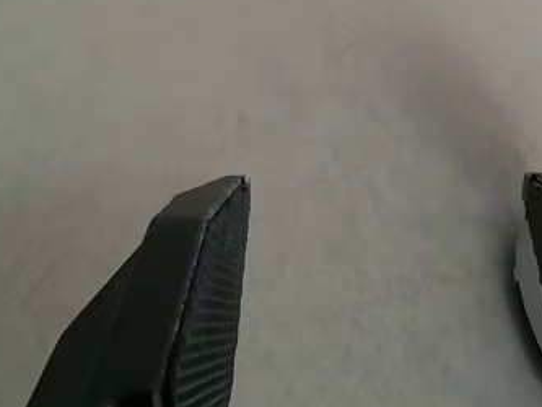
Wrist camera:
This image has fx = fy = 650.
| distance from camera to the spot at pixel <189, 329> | 2.8 in |
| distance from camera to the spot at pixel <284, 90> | 7.6 in |
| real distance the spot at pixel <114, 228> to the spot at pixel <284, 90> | 3.0 in |
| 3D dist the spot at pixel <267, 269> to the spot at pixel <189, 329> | 3.6 in |
